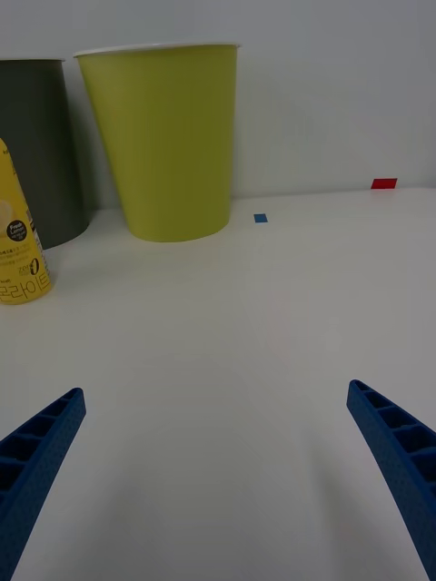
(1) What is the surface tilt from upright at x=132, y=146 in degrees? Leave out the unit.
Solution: 7
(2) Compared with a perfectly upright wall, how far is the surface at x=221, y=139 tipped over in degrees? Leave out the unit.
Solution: 8
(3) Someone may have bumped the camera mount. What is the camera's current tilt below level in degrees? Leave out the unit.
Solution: 32
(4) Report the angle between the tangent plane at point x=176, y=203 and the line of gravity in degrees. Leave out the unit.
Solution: 4
